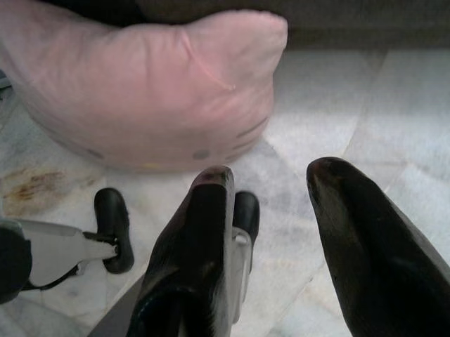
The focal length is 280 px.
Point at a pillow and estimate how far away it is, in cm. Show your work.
Location: (148, 92)
Opposite edges: (9, 79), (273, 96)
Size in the image = √((273 - 9)² + (96 - 79)²) = 265 px
True size ≈ 38.1 cm
Distance from the camera = focal length × true size / size in the image = 280 × 38.1 / 265 = 40.3 cm
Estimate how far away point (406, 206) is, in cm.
62.3
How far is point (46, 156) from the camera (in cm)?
66.8
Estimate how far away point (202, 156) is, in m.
0.52
